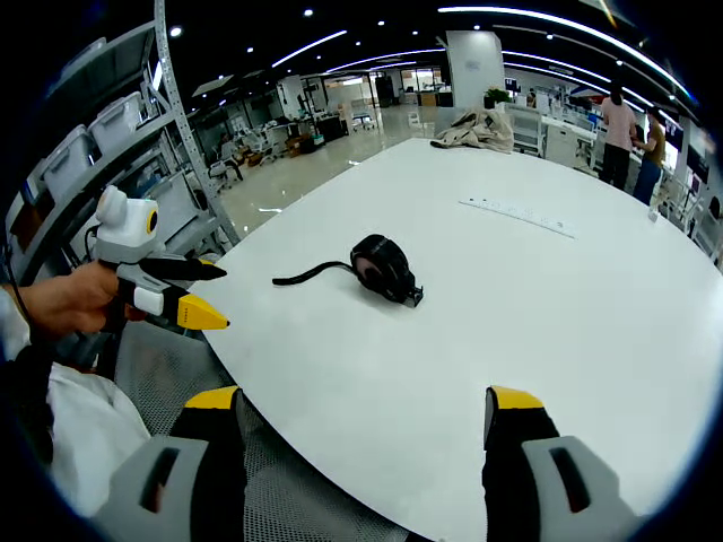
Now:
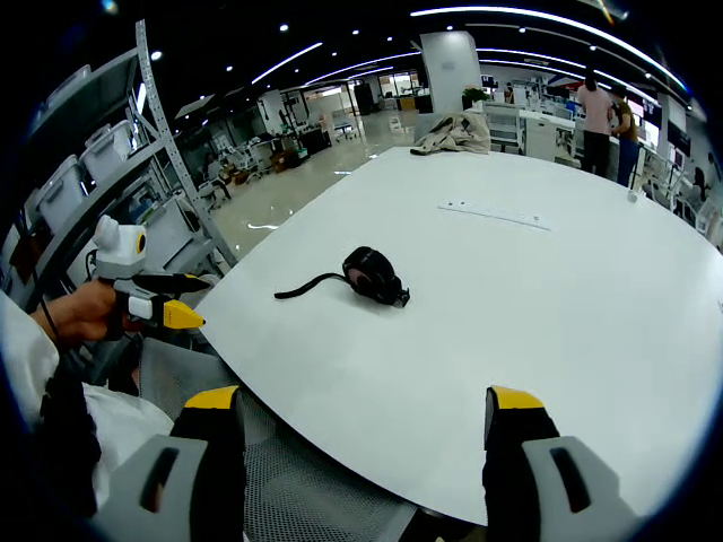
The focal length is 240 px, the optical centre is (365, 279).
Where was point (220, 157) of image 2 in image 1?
[235, 138]
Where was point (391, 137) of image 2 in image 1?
[409, 131]
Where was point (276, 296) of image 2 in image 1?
[274, 282]
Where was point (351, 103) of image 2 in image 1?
[372, 94]
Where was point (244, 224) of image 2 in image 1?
[253, 206]
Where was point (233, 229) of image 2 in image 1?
[241, 210]
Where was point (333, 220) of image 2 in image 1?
[344, 206]
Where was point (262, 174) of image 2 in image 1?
[276, 157]
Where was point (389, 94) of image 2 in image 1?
[410, 88]
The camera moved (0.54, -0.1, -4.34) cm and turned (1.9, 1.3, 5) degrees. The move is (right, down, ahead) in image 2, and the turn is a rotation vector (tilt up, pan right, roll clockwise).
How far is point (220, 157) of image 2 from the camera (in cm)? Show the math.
In image 1: (235, 138)
Lens distortion: too large to triangulate
Estimated depth ≈ 443.4 cm
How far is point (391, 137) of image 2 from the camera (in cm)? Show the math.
In image 1: (409, 131)
Lens distortion: too large to triangulate
Estimated depth ≈ 423.3 cm
